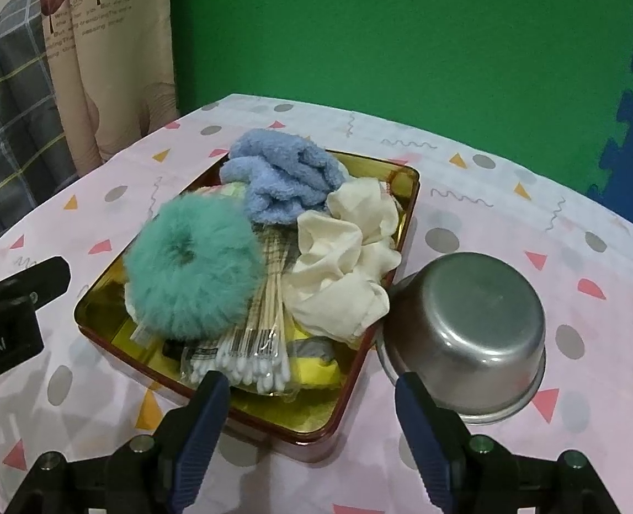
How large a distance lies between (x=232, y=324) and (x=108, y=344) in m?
0.081

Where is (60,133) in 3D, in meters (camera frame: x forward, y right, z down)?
(0.606, -0.607, -0.313)

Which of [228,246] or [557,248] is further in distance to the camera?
[557,248]

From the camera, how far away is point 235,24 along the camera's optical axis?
0.501 meters

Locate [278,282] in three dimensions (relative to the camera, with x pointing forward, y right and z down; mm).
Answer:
(177, -20, 13)

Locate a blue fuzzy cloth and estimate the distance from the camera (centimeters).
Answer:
(284,181), 18.9 centimeters

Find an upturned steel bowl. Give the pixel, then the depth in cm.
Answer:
(472, 335), 17.1 cm

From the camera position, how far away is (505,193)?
33.8 centimetres

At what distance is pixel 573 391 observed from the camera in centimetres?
17.6

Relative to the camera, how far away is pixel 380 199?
0.618 feet

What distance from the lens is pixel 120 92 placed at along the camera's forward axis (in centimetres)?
44.6

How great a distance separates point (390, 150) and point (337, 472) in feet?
1.169

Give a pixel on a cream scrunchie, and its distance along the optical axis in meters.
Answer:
[345, 263], 0.174 meters

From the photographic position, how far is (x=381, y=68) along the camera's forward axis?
1.407 feet

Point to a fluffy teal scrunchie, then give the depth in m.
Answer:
(193, 272), 0.158 m

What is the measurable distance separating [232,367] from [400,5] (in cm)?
46.8

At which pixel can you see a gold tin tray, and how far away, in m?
(315, 412), 0.179 m

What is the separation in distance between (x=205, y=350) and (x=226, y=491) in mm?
80

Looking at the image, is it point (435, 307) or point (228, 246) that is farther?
point (435, 307)

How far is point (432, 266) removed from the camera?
21.2 cm

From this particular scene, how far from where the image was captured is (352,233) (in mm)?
176

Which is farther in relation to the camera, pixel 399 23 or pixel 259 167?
pixel 399 23
